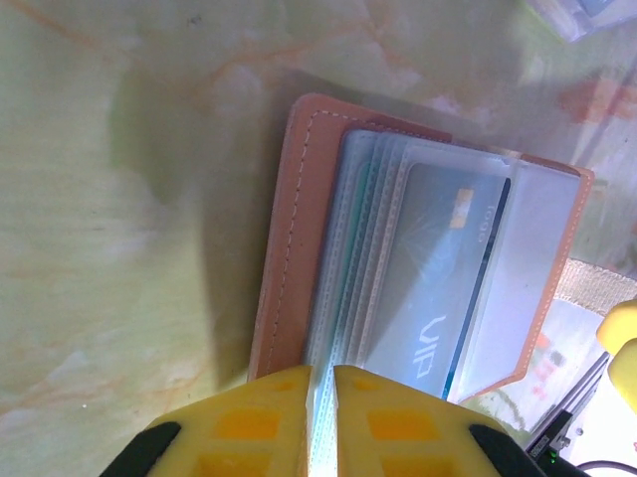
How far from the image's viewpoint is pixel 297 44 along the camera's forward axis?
0.074 meters

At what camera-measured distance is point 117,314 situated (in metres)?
0.067

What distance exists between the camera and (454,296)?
4.69 inches

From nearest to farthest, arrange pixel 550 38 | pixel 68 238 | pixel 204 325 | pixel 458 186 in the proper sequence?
pixel 68 238 < pixel 204 325 < pixel 458 186 < pixel 550 38

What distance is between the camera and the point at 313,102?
74 millimetres

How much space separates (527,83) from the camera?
143 mm

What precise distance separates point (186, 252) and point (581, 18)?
158mm

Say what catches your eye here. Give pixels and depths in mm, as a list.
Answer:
- card holder [290, 229]: 79 mm

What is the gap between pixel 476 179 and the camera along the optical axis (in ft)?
0.347

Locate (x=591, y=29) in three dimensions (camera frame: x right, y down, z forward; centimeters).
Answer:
(10.2, -7.8, 14.5)

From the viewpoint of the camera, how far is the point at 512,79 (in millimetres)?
134

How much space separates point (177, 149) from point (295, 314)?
0.139 feet

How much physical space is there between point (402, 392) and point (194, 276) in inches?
1.81

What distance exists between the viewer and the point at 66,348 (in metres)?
0.063

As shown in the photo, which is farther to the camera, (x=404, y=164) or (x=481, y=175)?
(x=481, y=175)

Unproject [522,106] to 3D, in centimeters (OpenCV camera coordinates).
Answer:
(7.6, -4.9, 14.5)

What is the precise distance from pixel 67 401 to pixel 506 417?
0.305m

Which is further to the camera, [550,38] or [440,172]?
[550,38]
